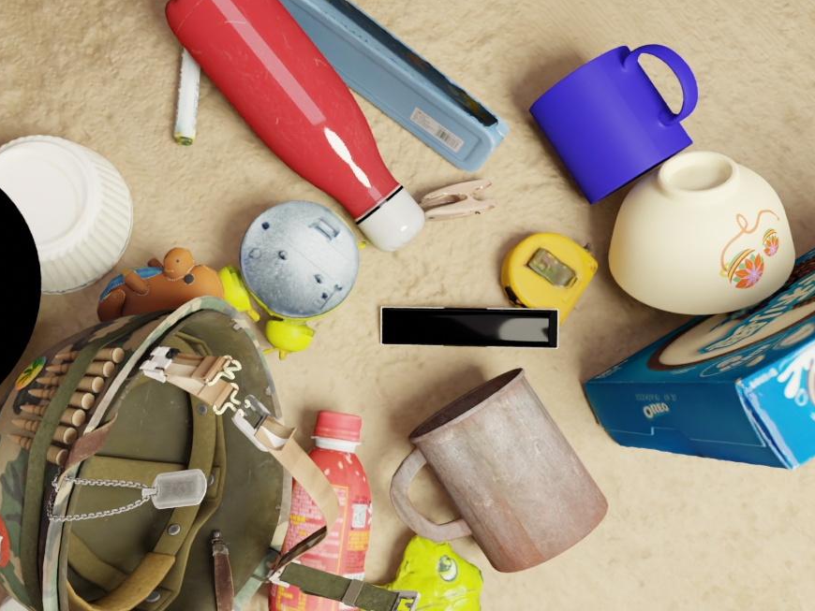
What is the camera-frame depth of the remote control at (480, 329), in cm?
61.1
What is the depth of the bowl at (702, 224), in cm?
58.2
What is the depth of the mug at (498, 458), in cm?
57.0
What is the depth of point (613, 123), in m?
0.568
